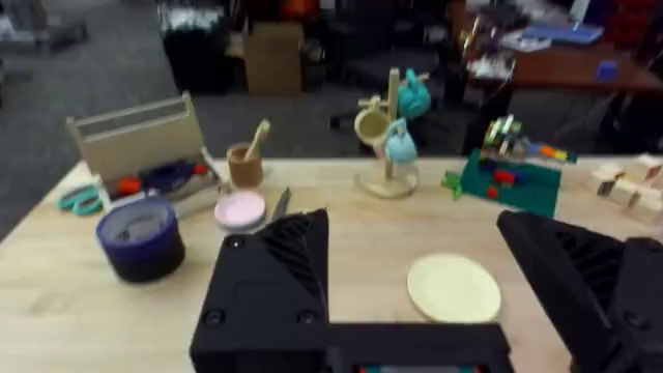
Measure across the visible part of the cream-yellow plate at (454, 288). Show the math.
Physical size: about 12.0 cm
Edges: (407, 288), (499, 288)
Size in the image = 499 - 407 = 92 px
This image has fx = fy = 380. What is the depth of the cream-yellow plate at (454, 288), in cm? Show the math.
Distance = focal length * physical size / size in the image = 380 * 12.0 / 92 = 49.6 cm
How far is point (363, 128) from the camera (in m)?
0.599
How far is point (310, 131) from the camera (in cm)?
269.4
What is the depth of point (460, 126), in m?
2.717
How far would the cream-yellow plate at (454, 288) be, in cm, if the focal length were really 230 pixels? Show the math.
Distance = focal length * physical size / size in the image = 230 * 12.0 / 92 = 30.0 cm
